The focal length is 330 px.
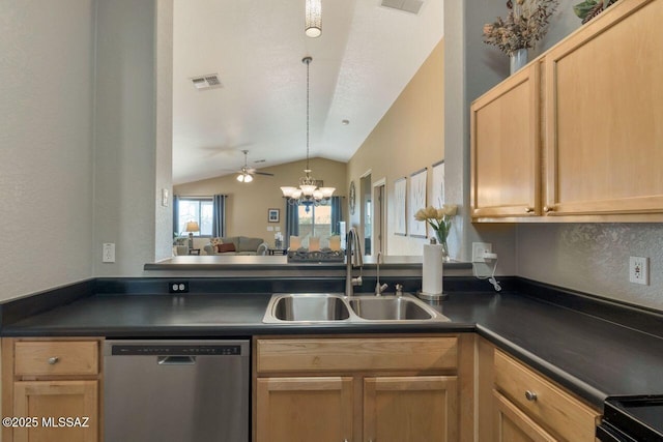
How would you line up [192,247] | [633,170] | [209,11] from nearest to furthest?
[633,170] < [209,11] < [192,247]

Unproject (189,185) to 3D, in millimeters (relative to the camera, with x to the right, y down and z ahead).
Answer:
(-4405, -1089, 10250)

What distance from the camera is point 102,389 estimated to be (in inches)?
51.5

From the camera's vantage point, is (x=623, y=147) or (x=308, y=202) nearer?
(x=623, y=147)

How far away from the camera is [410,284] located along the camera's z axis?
1957 millimetres

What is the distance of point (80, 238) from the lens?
1751 millimetres

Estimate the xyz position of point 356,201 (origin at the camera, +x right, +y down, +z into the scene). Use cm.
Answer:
(66, -51, 866)

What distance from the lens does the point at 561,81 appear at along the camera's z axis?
49.3 inches

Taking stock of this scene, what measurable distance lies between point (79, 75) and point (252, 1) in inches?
57.0

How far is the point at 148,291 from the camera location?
1882 mm

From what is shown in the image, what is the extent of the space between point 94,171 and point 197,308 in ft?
3.32

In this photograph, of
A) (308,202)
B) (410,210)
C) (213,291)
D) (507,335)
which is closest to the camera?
(507,335)

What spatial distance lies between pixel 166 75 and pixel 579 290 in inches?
98.8

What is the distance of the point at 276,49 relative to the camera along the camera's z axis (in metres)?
3.37

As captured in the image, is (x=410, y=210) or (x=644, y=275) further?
(x=410, y=210)

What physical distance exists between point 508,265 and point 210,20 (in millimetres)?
2863

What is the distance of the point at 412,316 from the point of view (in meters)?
1.74

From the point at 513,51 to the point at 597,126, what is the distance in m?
0.79

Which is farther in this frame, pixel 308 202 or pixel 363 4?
pixel 308 202

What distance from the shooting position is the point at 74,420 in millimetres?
1302

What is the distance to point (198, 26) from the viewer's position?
2744 millimetres

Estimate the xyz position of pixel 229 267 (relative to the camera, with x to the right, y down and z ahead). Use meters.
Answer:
(-0.59, 0.27, 1.92)

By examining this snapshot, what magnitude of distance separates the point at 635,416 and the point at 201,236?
10.7 meters
